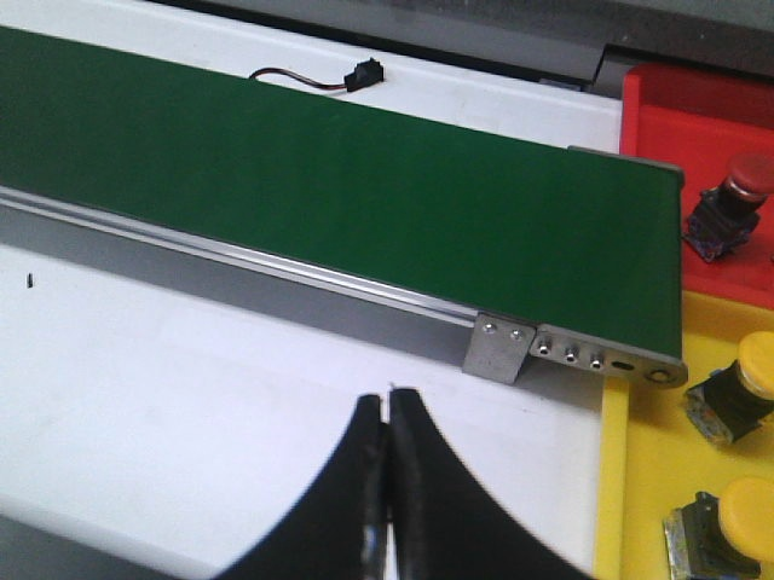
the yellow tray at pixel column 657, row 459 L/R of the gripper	right
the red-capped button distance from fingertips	37.7 centimetres
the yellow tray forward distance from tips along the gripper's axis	19.6 centimetres
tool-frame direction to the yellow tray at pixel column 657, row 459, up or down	down
